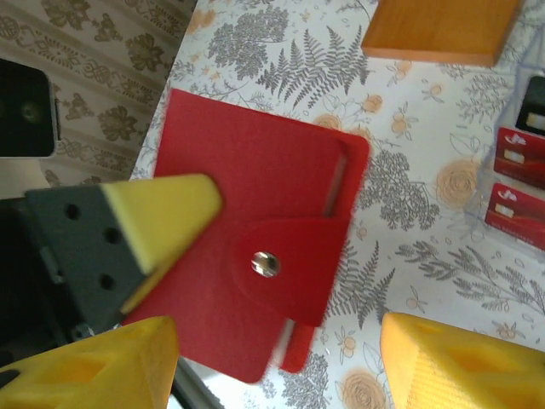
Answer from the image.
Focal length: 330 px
Of the flat red snap-flap card holder @ (255, 221) and point (400, 128), the more remote from the camera is point (400, 128).
The range from the camera to point (372, 133) is 32 cm.
Looking through the camera, point (336, 259) is about 12 cm away.
Of point (527, 369) and point (530, 146), the one farther from the camera is point (530, 146).
A straight line from the flat red snap-flap card holder @ (255, 221) to point (527, 369) would be 9 cm long.
